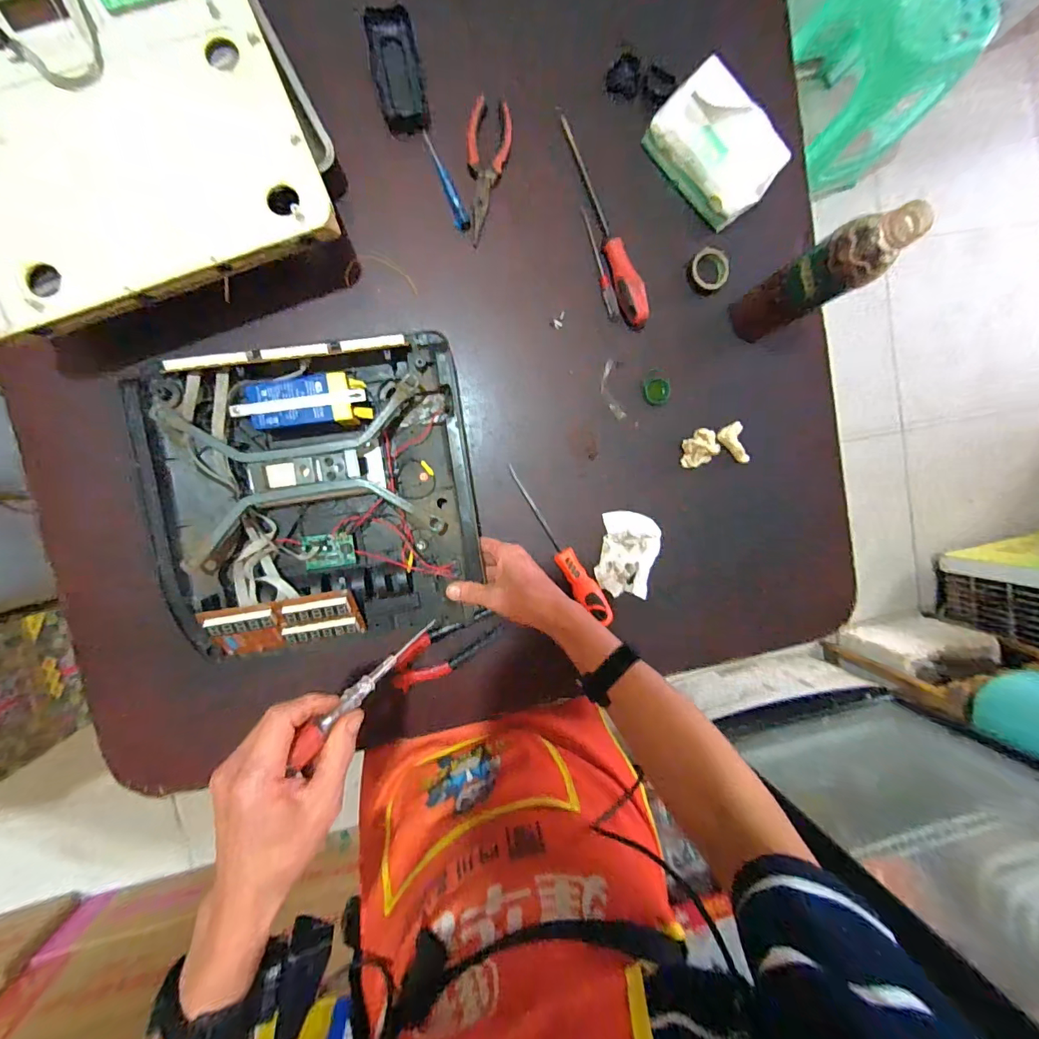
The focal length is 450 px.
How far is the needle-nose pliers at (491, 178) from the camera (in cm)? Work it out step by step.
Edge pixels: (478, 97), (476, 247)
Physical span across the view ~ 17.2 cm
Span in the image = sqrt((478 - 476)**2 + (247 - 97)**2) = 150 px
Distance = focal length * physical span / span in the image = 450 * 17.2 / 150 = 51.6 cm
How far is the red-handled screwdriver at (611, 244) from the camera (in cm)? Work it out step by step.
Edge pixels: (565, 114), (634, 329)
Physical span across the view ~ 26.8 cm
Span in the image = sqrt((634 - 565)**2 + (329 - 114)**2) = 226 px
Distance = focal length * physical span / span in the image = 450 * 26.8 / 226 = 53.4 cm
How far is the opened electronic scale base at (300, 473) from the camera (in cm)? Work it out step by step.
Edge pixels: (147, 517), (471, 464)
Physical span across the view ~ 35.7 cm
Span in the image = sqrt((471 - 147)**2 + (517 - 464)**2) = 328 px
Distance = focal length * physical span / span in the image = 450 * 35.7 / 328 = 49.0 cm
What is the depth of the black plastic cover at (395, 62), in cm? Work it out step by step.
Edge pixels: (383, 7), (408, 136)
Physical span across the view ~ 14.8 cm
Span in the image = sqrt((408 - 383)**2 + (136 - 7)**2) = 131 px
Distance = focal length * physical span / span in the image = 450 * 14.8 / 131 = 50.8 cm
